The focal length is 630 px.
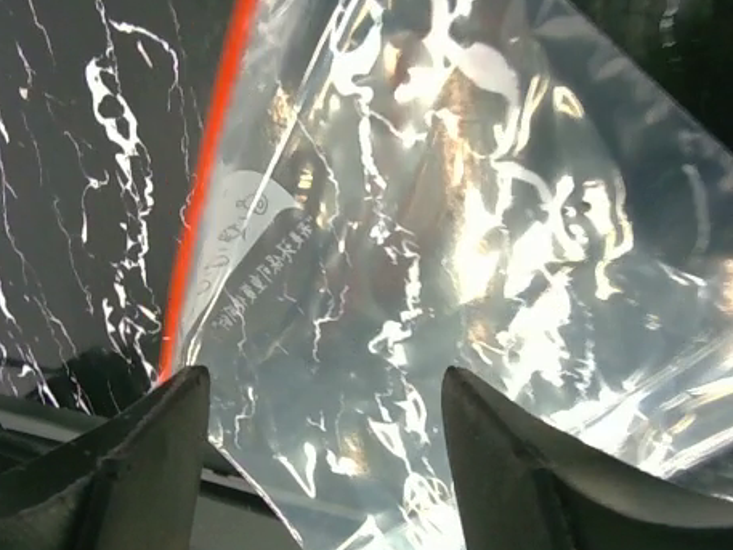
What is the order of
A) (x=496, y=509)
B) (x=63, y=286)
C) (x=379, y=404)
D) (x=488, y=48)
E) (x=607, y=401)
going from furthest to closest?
(x=63, y=286) → (x=379, y=404) → (x=607, y=401) → (x=488, y=48) → (x=496, y=509)

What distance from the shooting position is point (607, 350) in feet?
0.693

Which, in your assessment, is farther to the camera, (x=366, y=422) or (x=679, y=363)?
(x=366, y=422)

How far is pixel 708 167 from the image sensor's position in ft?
0.584

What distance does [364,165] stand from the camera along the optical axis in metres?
0.229

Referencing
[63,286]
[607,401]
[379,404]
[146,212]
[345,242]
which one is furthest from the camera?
[63,286]

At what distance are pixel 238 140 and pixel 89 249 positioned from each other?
0.420 ft

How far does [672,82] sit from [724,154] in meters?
0.024

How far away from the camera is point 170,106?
0.863 ft

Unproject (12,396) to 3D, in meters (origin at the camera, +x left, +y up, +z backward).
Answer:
(0.258, -0.088, -0.438)

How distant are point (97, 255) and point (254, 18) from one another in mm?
164

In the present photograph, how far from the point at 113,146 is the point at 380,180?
14.0cm

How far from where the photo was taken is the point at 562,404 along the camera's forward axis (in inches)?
8.92

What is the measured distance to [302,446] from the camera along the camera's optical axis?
0.303 m

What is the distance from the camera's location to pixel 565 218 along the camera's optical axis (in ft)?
0.663

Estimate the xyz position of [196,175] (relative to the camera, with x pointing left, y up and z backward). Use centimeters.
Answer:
(7.4, 4.3, -27.1)

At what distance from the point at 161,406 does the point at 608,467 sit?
7.5cm

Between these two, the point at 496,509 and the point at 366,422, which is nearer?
the point at 496,509

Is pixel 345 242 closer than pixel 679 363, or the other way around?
pixel 679 363

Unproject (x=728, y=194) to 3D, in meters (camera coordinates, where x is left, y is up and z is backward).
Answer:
(-0.100, 0.022, -0.178)

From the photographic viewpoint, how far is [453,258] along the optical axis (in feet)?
0.742

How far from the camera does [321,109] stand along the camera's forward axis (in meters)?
0.229

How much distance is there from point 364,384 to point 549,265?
0.322 ft
